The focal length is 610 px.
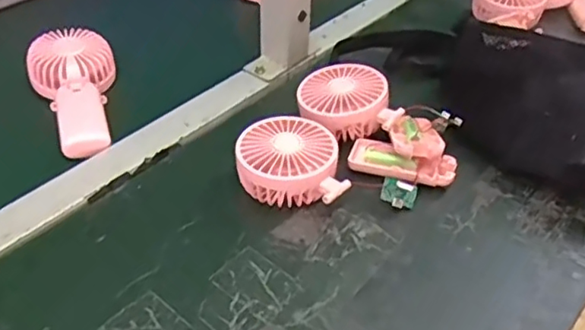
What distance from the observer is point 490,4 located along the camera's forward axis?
73.6cm

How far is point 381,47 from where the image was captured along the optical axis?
69.4 centimetres

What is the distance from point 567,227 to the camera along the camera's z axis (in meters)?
0.51

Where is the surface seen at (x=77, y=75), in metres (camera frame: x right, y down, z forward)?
(-0.216, -0.090, 0.609)

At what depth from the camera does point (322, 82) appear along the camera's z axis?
0.59m

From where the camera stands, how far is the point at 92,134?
56.1 centimetres

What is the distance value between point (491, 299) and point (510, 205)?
10.8cm

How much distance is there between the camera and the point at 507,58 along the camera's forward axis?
1.995ft

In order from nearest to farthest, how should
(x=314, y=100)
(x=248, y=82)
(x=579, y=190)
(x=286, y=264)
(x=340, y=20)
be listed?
(x=286, y=264)
(x=579, y=190)
(x=314, y=100)
(x=248, y=82)
(x=340, y=20)

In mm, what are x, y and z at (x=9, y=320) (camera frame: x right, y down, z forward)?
(-200, 110, 429)

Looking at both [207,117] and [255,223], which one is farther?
[207,117]

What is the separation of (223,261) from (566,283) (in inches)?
10.41

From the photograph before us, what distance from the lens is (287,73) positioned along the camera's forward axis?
26.42 inches

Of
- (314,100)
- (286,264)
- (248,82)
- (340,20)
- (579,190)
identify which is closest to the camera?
(286,264)

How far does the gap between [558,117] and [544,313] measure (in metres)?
0.18

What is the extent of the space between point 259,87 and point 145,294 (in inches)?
10.92

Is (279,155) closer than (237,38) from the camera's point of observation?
Yes

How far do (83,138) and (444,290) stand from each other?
0.34 metres

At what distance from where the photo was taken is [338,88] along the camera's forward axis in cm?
58.0

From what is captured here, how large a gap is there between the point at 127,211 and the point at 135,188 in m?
0.03

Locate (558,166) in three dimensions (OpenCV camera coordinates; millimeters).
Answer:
(225, 2, 511)

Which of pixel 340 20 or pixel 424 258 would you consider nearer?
pixel 424 258

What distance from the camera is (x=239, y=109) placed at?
0.63m
